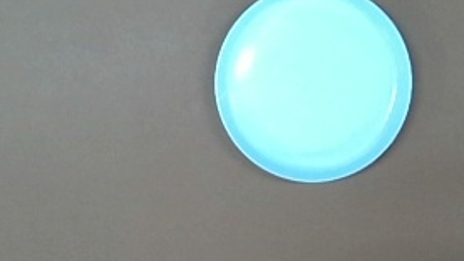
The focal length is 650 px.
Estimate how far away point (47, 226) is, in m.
0.66
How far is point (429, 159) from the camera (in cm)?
63.7
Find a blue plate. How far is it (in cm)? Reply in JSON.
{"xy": [312, 77], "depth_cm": 62.2}
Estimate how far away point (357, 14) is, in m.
0.61
